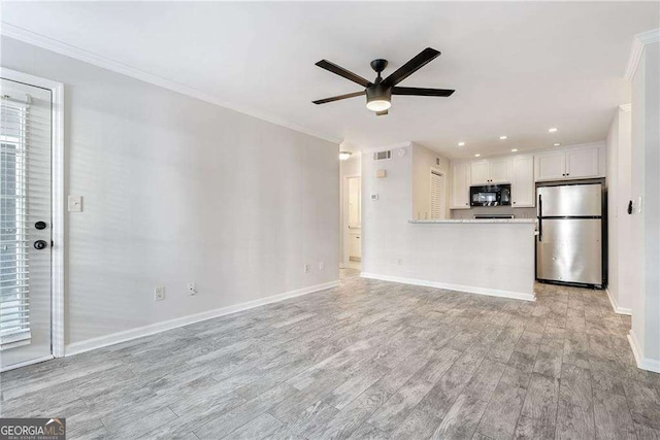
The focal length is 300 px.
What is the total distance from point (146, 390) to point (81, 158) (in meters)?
1.87

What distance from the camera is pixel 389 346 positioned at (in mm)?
2564

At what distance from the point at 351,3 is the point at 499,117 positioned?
290 centimetres

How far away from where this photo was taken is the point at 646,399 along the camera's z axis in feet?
5.99

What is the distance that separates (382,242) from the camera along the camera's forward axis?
5531 mm

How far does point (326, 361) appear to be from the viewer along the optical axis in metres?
2.30

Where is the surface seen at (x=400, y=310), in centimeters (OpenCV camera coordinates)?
(84, 108, 359)

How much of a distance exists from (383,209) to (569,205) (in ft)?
9.91

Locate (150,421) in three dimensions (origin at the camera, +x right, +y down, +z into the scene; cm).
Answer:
(-96, 107, 160)

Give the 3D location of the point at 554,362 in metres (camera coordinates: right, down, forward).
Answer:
(1.71, 1.09, 2.30)

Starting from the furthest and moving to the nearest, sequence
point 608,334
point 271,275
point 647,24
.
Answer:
point 271,275 → point 608,334 → point 647,24

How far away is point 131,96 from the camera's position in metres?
2.71

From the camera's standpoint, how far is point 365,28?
2090 millimetres

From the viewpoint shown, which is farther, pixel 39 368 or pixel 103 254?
pixel 103 254

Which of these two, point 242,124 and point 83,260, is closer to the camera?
point 83,260

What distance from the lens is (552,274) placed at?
5121mm

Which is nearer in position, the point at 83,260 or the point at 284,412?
the point at 284,412

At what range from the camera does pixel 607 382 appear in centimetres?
201

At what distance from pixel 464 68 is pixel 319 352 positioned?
2.73m

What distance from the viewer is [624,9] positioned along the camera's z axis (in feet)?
6.25

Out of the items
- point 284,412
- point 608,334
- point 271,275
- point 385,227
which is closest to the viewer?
point 284,412

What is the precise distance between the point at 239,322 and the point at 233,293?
44 centimetres

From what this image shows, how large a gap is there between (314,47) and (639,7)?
6.92ft
